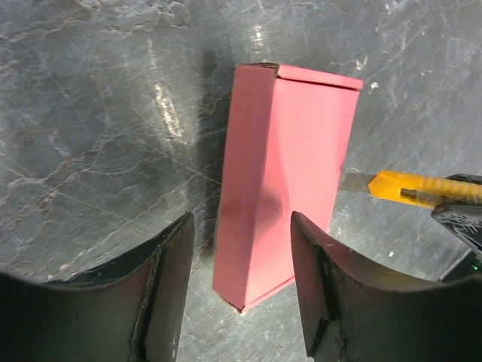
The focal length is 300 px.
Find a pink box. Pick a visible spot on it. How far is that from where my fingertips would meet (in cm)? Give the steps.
Where the fingertips would meet: at (240, 220), depth ≈ 14.9 cm
Pink box: at (291, 113), depth ≈ 13.5 cm
Ahead = object depth - fingertip depth = 13.5 - 14.9 = -1.4 cm
Right of the fingertips ≈ 2.4 cm
Down from the fingertips ≈ -5.1 cm
Total distance = sqrt(ahead^2 + right^2 + down^2) = sqrt((-1.4)^2 + 2.4^2 + (-5.1)^2) = 5.8 cm
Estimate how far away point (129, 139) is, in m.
0.14
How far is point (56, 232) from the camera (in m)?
0.13
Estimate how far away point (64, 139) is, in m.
0.12
